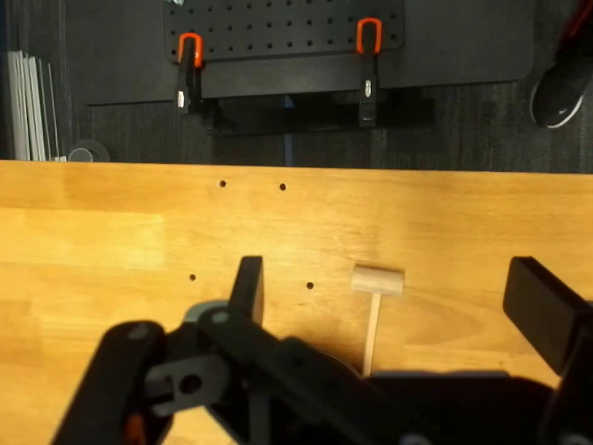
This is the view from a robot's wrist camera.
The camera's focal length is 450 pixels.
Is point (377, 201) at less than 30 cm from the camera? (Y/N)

N

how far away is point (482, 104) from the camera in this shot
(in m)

Roughly 1.285 m

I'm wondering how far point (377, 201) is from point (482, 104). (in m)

Roughly 0.896 m

